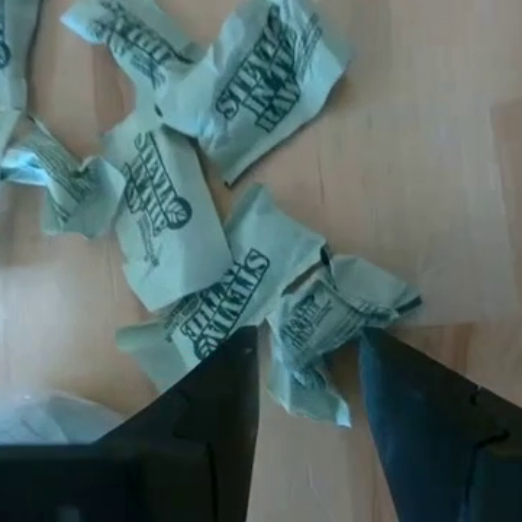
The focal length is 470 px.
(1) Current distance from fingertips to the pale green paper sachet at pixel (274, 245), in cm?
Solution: 3 cm
